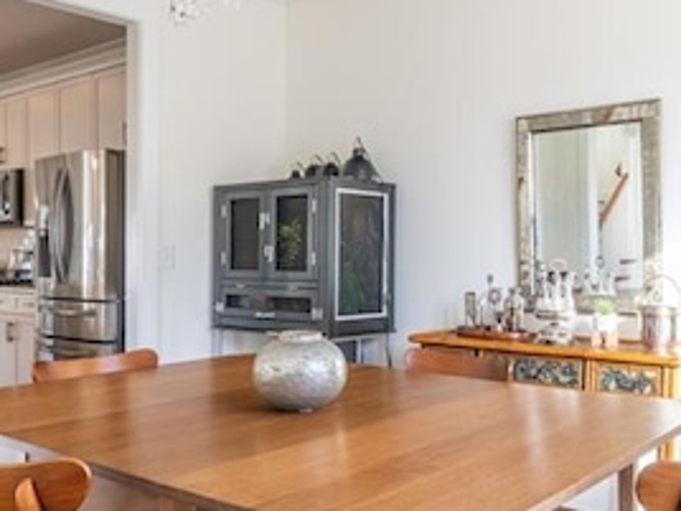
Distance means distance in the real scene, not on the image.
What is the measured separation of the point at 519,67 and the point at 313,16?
1.55m

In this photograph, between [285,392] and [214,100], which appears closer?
[285,392]

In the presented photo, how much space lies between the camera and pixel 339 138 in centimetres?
442

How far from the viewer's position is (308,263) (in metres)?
3.90

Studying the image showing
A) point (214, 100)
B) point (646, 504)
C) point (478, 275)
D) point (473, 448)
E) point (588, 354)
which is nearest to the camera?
point (646, 504)

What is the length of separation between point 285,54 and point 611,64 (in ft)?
7.31

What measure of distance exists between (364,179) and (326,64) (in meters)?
0.93

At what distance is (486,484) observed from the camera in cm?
120

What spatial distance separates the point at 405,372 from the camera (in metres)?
2.39

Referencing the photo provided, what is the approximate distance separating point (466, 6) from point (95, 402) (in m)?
2.70

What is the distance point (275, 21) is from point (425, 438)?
3.71m

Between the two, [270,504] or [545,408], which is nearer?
[270,504]

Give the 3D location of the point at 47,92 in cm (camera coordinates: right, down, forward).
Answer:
(-213, -123, 610)

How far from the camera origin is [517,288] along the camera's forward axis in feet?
11.2

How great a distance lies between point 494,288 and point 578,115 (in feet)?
2.96

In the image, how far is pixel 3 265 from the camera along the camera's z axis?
283 inches

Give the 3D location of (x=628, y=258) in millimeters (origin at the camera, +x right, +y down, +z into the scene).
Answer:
(1267, 12, 3088)

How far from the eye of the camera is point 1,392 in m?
2.14

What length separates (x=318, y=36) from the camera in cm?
453

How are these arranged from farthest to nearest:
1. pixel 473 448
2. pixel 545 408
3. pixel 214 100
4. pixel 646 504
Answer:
pixel 214 100
pixel 545 408
pixel 473 448
pixel 646 504

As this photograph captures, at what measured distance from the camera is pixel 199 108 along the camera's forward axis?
4369mm

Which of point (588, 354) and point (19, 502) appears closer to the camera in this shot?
point (19, 502)

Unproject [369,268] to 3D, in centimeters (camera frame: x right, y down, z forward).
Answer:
(18, 6, 397)
